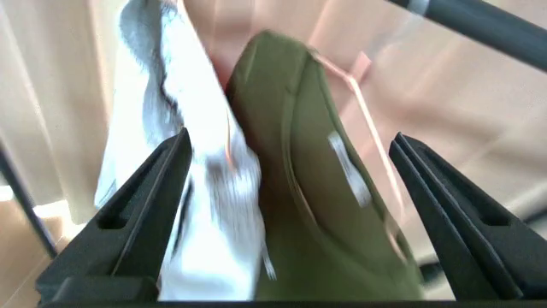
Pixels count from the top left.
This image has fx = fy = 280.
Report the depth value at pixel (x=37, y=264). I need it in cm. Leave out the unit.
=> 86.4
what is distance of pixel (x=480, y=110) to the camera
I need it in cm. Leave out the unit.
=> 46.6
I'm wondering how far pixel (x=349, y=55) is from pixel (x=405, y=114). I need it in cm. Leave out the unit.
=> 15.8
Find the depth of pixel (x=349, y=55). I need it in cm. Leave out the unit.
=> 43.3
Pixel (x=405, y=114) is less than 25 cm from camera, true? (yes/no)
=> no
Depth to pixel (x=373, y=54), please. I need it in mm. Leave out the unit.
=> 424
